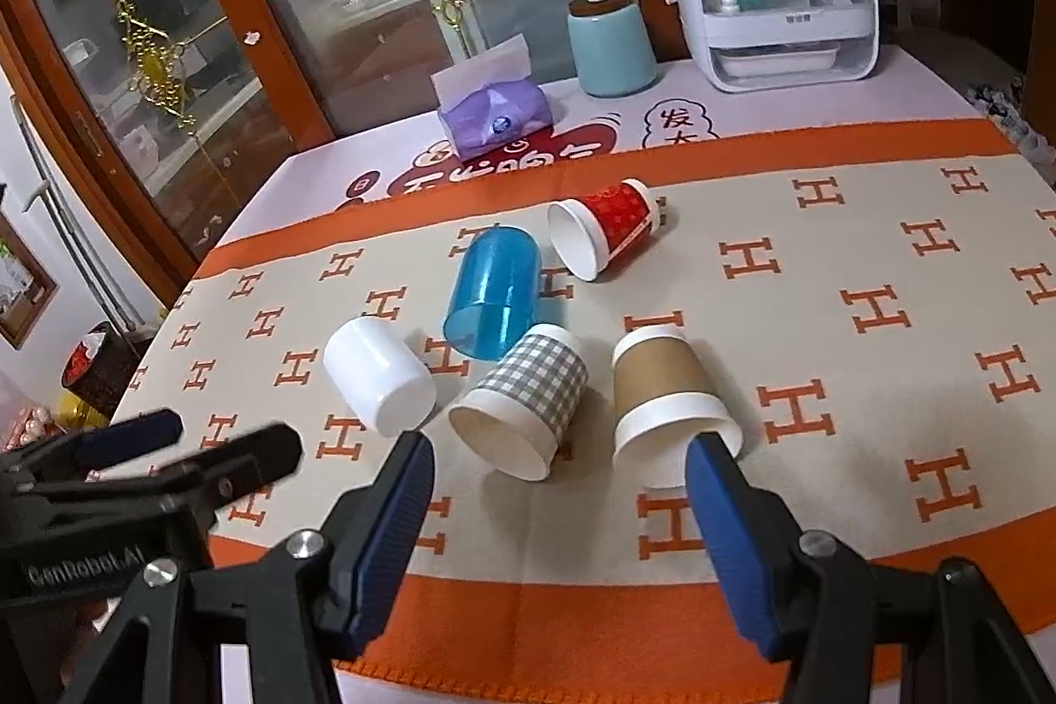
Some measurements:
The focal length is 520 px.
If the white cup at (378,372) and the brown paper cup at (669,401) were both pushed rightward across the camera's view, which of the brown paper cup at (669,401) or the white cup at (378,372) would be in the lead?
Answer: The brown paper cup
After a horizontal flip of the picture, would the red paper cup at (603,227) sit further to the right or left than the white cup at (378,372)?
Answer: Left
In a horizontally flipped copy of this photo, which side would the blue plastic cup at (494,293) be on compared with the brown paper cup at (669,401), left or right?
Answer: Right
